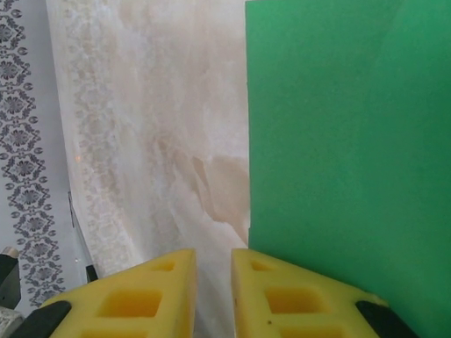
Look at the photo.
Looking through the wrist camera, the vertical separation between the gripper's forward line and the green paper seen at x=372, y=87 is 2.1 inches up.
The green paper seen at x=372, y=87 sits 2.3 inches from the camera.
The horizontal offset in the image from the tool tip to the green paper seen at x=372, y=87 is 1.1 inches to the right.
